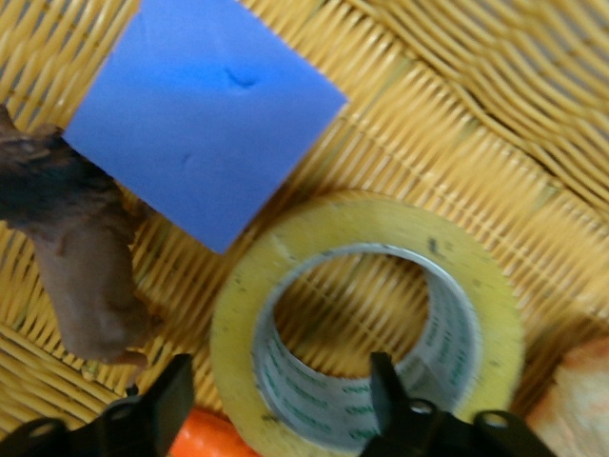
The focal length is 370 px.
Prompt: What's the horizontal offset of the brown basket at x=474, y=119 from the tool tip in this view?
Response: right: 8.1 cm

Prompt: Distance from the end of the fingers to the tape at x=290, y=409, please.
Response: 2.1 cm

